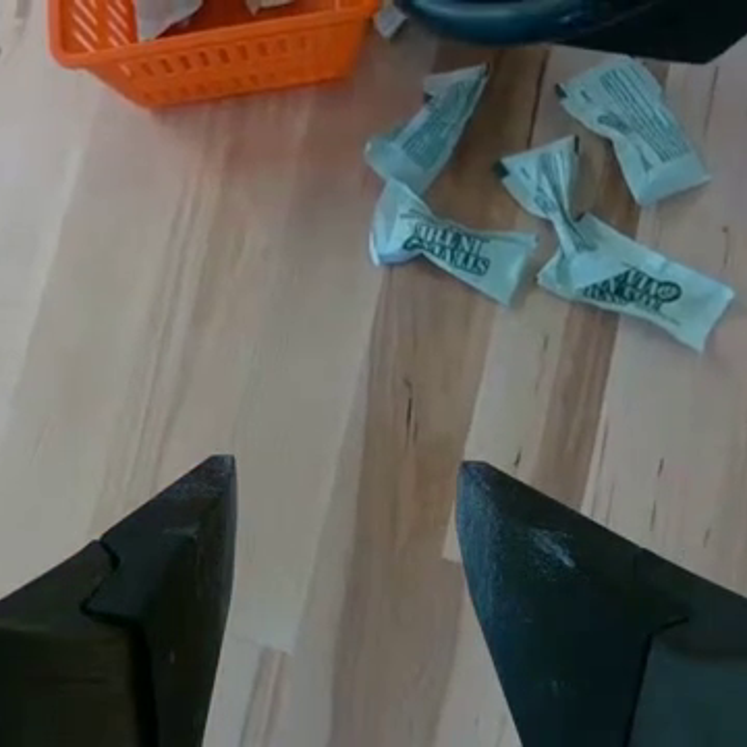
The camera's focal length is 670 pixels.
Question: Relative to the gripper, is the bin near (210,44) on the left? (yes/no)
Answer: Yes

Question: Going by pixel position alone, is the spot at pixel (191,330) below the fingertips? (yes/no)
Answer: No.

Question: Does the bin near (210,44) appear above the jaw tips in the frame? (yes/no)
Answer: Yes.

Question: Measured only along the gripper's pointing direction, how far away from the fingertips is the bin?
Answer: Approx. 0.150 m.

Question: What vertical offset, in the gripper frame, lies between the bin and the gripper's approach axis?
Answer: Move 0.084 m up.

